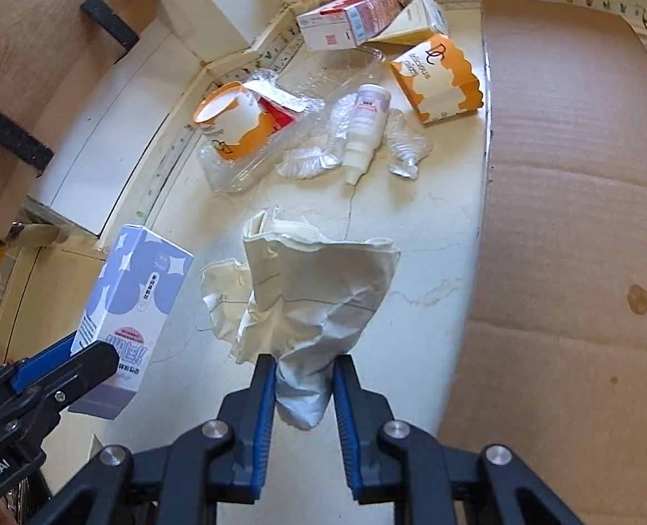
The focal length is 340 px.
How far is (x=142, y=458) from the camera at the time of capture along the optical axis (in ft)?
0.212

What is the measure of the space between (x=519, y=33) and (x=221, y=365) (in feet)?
1.198

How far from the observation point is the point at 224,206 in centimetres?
28.5

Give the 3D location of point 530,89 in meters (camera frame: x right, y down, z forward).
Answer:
(0.148, -0.123, 0.185)

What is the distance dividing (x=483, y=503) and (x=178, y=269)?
168mm

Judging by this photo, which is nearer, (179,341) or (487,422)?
(487,422)

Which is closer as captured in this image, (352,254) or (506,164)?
(352,254)

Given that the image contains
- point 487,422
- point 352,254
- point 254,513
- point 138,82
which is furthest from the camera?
point 138,82

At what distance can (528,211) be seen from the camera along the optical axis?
158mm

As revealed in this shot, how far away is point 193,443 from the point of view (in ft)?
0.225

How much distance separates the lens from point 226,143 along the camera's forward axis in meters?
0.249

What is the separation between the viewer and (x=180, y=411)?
0.216 m

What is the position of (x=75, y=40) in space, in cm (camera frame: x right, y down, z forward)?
(-22.3, -21.1, 19.8)

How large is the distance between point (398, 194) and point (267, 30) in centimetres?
29.6

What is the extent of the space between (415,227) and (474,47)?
0.192 meters

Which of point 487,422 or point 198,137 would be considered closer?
point 487,422

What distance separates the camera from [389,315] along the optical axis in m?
0.181

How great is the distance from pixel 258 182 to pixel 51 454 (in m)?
0.438

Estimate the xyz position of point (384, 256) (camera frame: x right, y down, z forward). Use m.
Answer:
(0.018, -0.002, 0.101)

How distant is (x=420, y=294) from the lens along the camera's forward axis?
0.177 m

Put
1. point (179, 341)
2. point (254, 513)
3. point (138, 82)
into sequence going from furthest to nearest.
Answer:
1. point (138, 82)
2. point (179, 341)
3. point (254, 513)

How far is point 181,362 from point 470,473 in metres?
0.225

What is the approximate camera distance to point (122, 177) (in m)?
0.320
